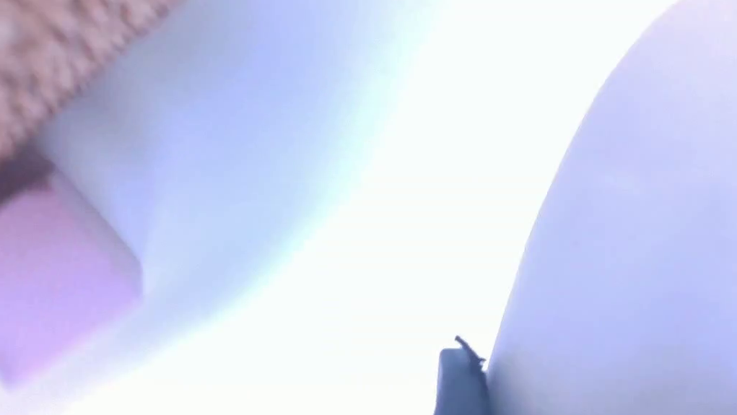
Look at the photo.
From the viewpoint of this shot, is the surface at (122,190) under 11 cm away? No.
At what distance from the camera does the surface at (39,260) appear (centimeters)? About 14.1 cm.
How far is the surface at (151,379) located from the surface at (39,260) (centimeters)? About 6.3 cm.
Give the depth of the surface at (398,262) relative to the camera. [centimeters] About 20.7 cm.
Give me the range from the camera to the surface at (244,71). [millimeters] About 183 mm.
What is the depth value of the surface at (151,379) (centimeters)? About 19.0 cm.
